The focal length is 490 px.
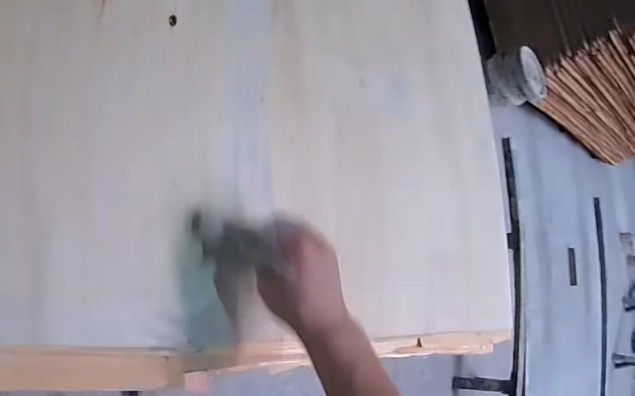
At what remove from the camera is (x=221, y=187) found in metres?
0.54

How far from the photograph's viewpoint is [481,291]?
856 millimetres

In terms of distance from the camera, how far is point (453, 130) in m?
0.87

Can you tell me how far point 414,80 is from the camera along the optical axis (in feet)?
2.72

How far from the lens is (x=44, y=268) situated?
0.40m

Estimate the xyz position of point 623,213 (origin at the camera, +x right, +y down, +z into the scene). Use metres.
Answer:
(3.298, 0.020, 4.522)

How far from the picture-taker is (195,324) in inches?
19.15

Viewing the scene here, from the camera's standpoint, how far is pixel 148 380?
1.438 ft

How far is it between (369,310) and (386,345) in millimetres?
61

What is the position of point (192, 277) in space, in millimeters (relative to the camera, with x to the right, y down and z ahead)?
(-130, 81, 494)

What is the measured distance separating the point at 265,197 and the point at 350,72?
26.6cm

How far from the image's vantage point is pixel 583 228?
3.66 meters

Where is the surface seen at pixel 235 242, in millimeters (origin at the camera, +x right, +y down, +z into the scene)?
(-85, 45, 502)

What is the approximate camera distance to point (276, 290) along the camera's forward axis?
0.46m
